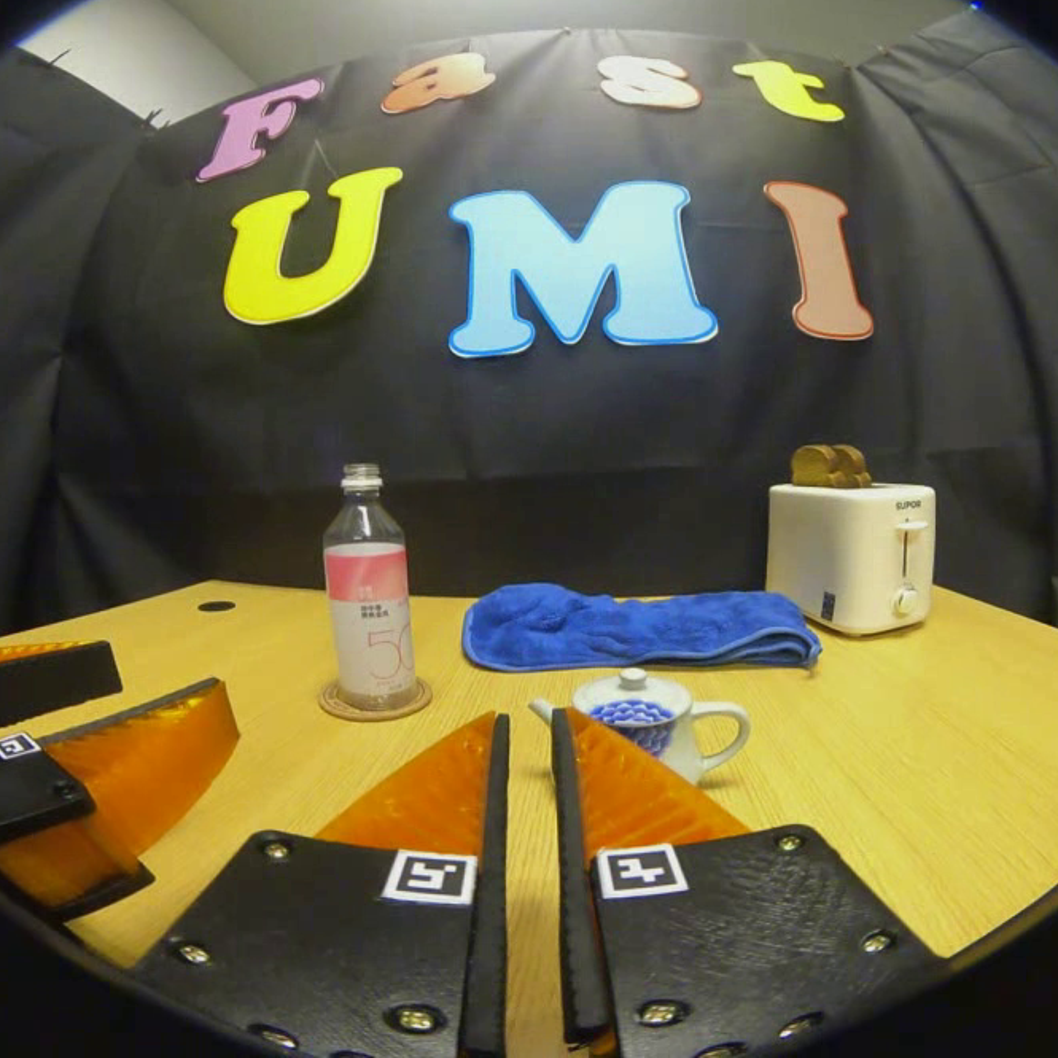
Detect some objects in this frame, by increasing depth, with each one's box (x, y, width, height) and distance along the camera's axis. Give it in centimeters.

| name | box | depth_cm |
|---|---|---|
| blue and white teapot | [530, 668, 221, 115] | 21.3 |
| plastic bottle | [323, 463, 95, 248] | 33.5 |
| white toaster | [765, 484, 170, 151] | 41.9 |
| blue towel | [463, 584, 358, 87] | 48.8 |
| orange letter | [764, 181, 109, 159] | 64.6 |
| blue letter M | [449, 181, 269, 177] | 66.5 |

